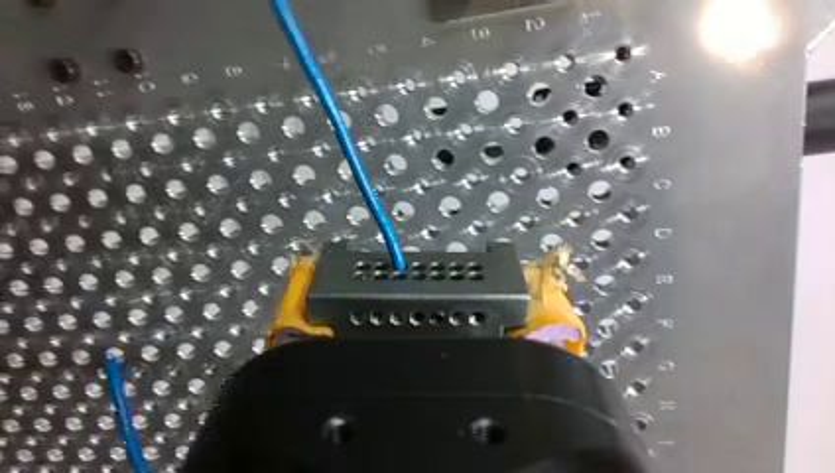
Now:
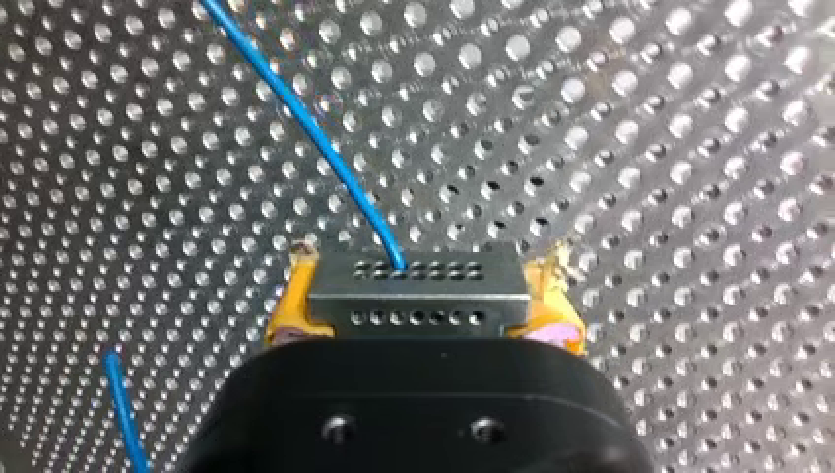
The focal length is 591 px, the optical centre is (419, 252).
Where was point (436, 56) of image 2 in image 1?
[96, 452]
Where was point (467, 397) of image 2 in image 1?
on the gripper
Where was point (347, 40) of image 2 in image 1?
[29, 434]
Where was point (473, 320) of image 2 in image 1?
moved
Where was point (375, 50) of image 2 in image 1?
[50, 443]
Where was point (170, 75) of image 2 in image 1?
out of view
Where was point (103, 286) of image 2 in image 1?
out of view
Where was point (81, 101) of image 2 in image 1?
out of view
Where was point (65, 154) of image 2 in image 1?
out of view
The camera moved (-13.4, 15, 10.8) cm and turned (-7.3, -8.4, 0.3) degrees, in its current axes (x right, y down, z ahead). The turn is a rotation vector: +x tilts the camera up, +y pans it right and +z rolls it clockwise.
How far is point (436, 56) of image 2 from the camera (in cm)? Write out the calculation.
In image 1: (96, 452)
Lens distortion: small
Corrected for the turn = (96, 452) rotated by (7.3, 8.4, -0.3) degrees = (210, 363)
Disparity in y = 363 − 56 = 307 px
Pixels from centre = 363 − 252 = 111 px
Depth = (focal length × move down − pixels from centre × move ahead) / disparity = (591 × 15 − 111 × 10.8) / 307 = (8865 − 1198.8) / 307 = 7666.2 / 307 = 25.0 cm
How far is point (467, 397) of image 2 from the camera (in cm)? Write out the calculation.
In image 1: it moves with the camera, so can't triangulate
Depth ≈ 7.8 cm
